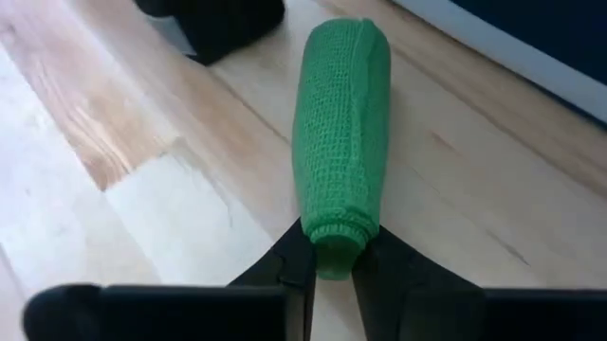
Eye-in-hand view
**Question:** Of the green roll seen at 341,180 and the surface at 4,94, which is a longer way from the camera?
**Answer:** the surface at 4,94

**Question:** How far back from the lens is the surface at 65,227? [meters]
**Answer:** 0.13m

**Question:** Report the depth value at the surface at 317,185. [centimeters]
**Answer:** 9cm

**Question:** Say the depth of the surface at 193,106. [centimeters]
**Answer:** 16cm

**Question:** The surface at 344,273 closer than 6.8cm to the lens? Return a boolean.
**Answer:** false

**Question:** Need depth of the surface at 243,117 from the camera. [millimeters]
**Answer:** 152mm

